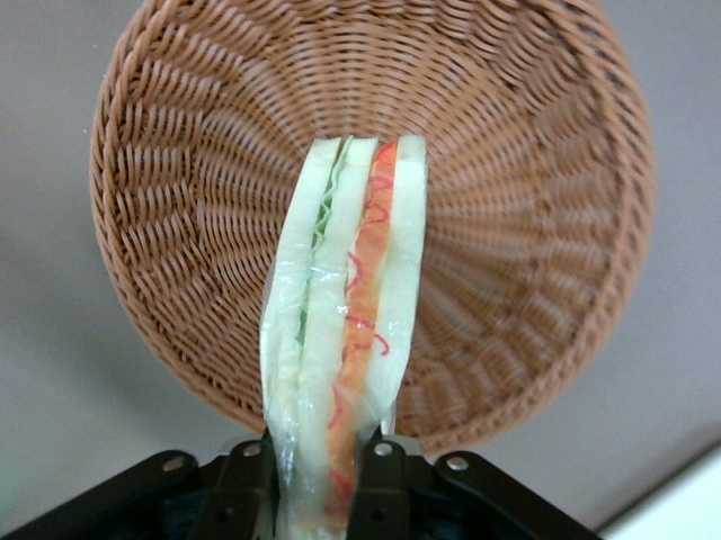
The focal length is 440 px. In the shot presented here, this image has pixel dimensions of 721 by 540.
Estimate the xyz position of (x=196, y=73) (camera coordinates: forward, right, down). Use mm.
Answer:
(240, -92, -112)

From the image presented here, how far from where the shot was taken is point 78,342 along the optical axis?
33.8 centimetres

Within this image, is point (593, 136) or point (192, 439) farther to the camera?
point (192, 439)

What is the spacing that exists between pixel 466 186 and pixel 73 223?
27.1cm

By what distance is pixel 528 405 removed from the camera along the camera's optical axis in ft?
0.80

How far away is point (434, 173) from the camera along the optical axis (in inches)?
9.97

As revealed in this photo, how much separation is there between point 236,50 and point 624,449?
1.196 feet

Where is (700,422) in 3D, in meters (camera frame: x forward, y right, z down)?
(0.296, 0.229, 0.100)

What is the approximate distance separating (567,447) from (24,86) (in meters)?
0.44

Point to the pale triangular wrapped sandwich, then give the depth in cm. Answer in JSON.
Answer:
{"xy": [345, 325], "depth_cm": 14.1}

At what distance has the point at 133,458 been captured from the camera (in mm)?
368

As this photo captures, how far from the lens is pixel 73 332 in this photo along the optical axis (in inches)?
13.21

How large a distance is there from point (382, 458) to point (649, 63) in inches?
9.99

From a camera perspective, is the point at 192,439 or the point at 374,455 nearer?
the point at 374,455

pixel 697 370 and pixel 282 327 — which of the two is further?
pixel 697 370

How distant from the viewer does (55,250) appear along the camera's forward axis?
1.036 feet

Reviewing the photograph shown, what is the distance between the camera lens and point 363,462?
11.3 centimetres

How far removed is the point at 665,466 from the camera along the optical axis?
30.9 cm
